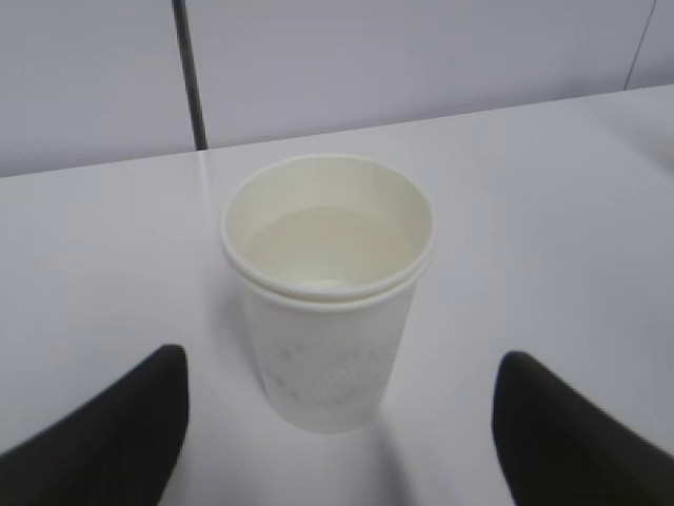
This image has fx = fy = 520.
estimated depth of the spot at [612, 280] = 27cm
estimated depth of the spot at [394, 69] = 39cm
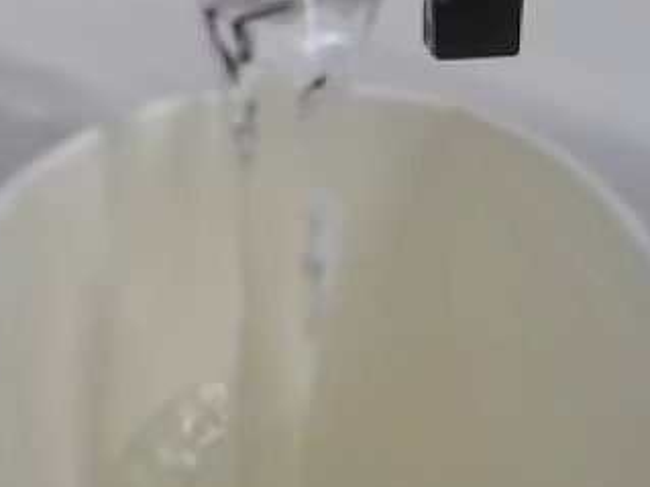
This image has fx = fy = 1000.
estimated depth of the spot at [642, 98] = 45cm
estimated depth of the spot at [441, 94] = 41cm
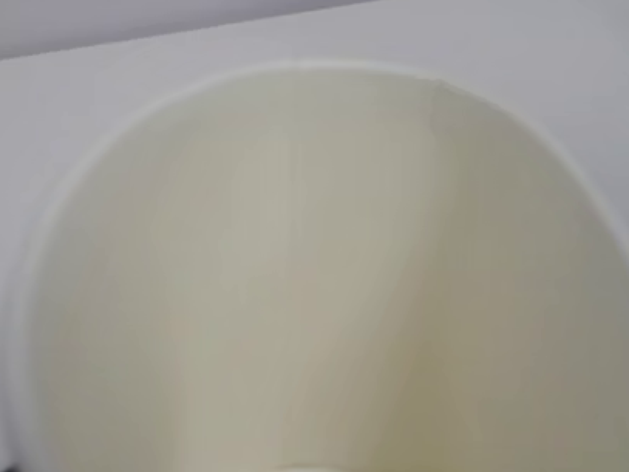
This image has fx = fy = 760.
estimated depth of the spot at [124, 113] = 27cm
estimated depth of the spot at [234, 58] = 30cm
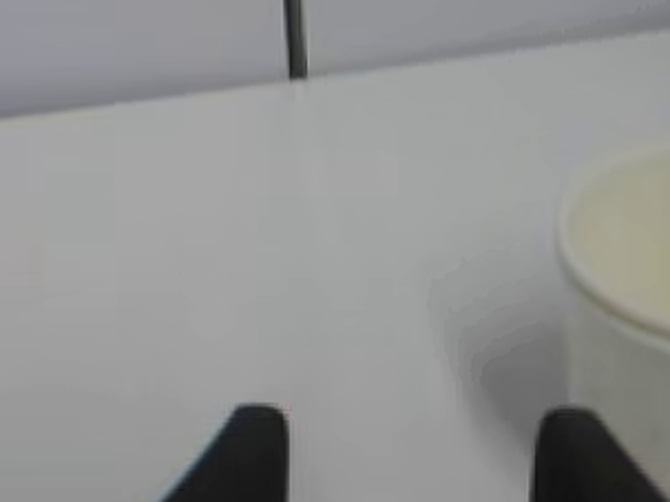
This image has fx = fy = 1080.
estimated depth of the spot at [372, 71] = 49cm
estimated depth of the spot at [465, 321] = 34cm
